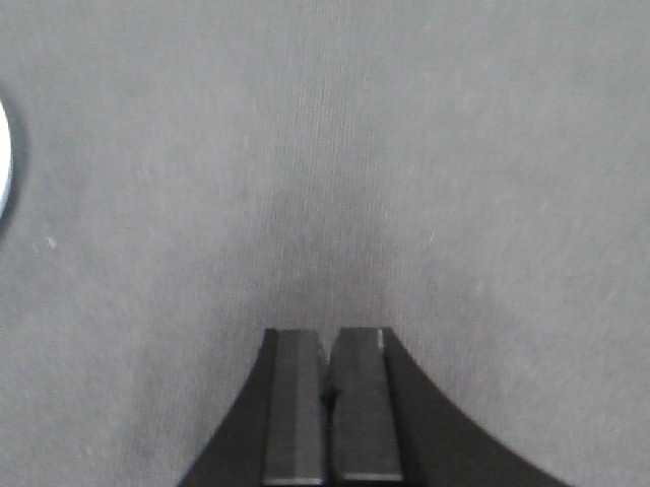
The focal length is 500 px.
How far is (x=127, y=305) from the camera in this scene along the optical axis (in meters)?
0.25

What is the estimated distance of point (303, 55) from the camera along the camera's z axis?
0.32 metres

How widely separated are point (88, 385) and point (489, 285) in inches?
8.16

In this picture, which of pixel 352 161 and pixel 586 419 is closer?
pixel 586 419

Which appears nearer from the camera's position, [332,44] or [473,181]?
[473,181]

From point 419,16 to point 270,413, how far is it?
1.041ft

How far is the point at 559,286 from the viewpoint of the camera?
0.901 ft

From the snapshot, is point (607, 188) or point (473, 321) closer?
point (473, 321)

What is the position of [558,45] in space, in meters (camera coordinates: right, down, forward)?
(0.159, -0.124, 0.345)

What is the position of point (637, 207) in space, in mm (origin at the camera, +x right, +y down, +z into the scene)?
(185, -11, 299)

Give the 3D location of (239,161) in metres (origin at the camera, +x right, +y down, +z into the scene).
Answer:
(-0.049, -0.037, 0.286)

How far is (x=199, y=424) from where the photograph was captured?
0.24 meters

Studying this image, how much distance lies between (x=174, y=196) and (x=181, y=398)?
0.11 m

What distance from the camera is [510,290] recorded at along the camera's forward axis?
0.27 m

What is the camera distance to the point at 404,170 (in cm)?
29.5

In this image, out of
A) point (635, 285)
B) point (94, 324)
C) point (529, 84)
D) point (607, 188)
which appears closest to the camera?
point (94, 324)

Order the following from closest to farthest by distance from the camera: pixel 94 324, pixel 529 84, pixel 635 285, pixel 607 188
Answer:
pixel 94 324 < pixel 635 285 < pixel 607 188 < pixel 529 84

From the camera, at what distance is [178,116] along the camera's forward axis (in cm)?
29.3

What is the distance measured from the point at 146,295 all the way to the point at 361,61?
0.630 ft

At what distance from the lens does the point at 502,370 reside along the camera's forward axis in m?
0.26

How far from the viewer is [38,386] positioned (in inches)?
9.26

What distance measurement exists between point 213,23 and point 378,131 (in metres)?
0.13

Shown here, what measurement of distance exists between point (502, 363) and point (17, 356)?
0.775 ft
